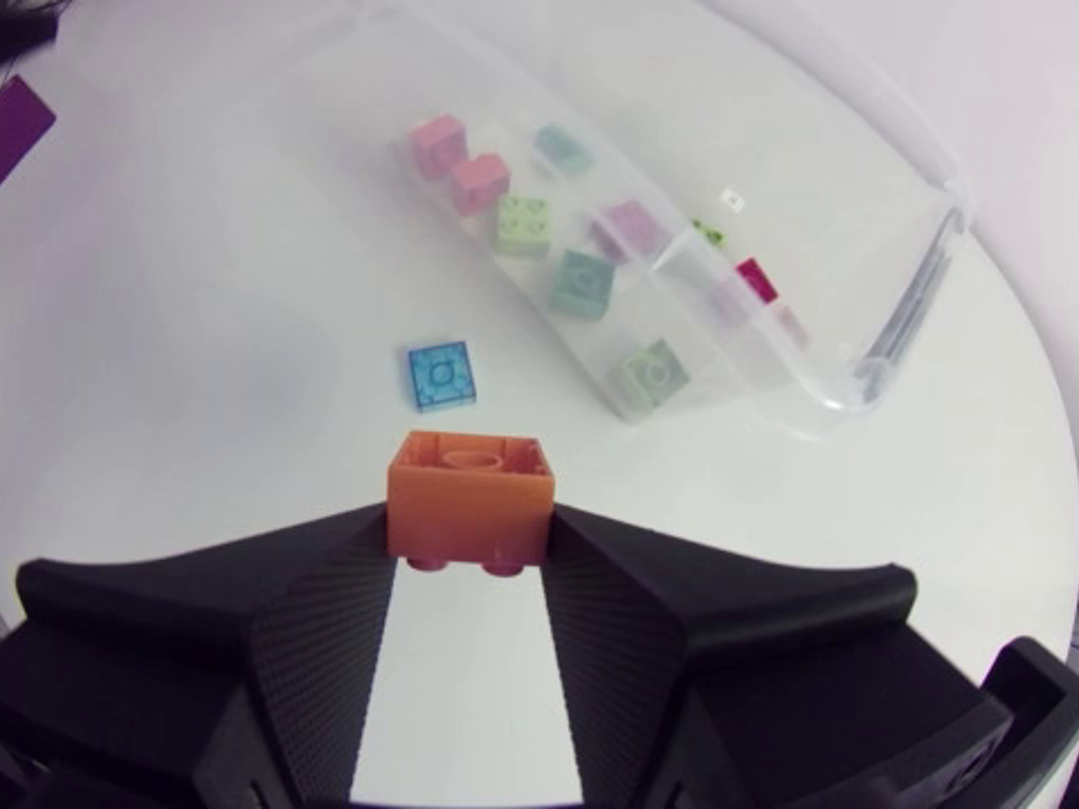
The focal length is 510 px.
Question: Let me know whether the orange brick exceeds 1 centimetre in width. Write 1 for yes and 0 for no.
Answer: 1

